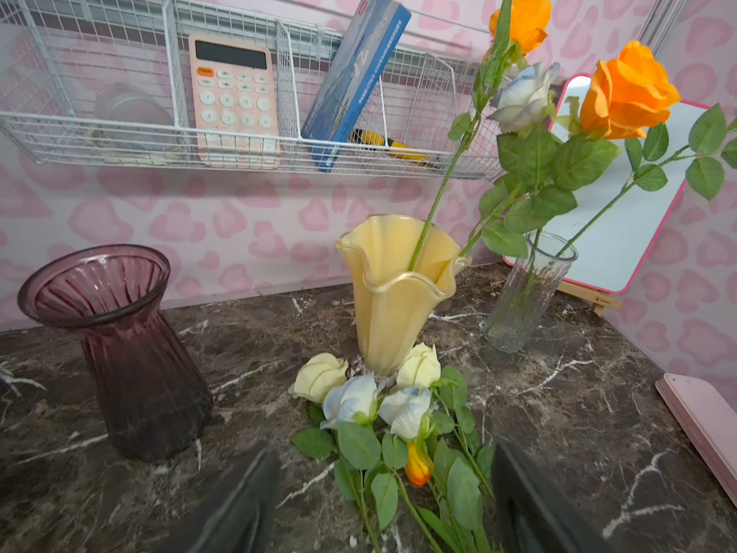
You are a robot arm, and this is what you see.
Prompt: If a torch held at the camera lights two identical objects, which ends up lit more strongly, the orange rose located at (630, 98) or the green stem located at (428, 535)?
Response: the orange rose

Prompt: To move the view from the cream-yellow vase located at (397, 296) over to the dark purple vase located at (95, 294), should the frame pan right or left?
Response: left

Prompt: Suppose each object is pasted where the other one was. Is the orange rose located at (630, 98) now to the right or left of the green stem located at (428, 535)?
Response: left

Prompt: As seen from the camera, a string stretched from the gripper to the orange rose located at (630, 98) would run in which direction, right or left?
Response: right

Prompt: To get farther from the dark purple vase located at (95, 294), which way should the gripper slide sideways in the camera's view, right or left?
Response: right

